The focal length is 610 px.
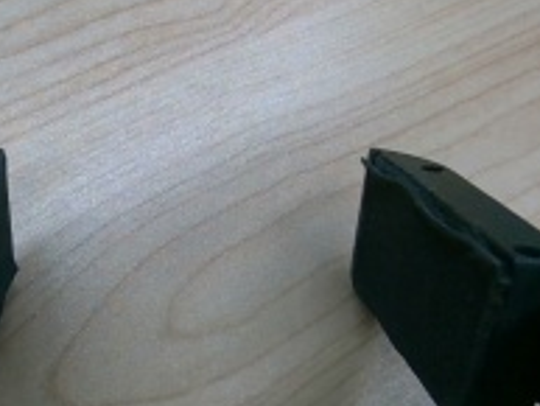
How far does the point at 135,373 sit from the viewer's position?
0.320 feet

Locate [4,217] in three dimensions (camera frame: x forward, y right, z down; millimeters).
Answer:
(88, -41, 2)

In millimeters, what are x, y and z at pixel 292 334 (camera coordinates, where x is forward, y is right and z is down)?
(106, 3, 22)

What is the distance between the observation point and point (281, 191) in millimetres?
118

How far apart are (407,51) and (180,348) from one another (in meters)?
0.082

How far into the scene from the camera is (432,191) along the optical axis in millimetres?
86

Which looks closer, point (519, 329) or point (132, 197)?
point (519, 329)

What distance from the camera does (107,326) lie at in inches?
3.94

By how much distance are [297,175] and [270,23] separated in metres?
0.038

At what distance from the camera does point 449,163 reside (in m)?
0.129

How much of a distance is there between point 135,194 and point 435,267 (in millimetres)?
55

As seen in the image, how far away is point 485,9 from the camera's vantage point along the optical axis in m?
0.150

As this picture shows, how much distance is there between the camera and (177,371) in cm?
9.9

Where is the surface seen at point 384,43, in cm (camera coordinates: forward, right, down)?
(14.0, 2.4, -3.5)

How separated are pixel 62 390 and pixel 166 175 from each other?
4.4 centimetres

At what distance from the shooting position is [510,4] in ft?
0.500

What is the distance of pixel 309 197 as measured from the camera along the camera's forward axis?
0.119 metres

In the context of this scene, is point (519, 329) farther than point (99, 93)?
No

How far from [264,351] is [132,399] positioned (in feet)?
0.077

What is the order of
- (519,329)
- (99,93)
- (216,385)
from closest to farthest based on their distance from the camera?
(519,329)
(216,385)
(99,93)

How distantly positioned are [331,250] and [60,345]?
5.1cm

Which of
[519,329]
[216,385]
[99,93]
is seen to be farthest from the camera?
[99,93]

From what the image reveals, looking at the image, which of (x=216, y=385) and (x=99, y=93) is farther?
(x=99, y=93)
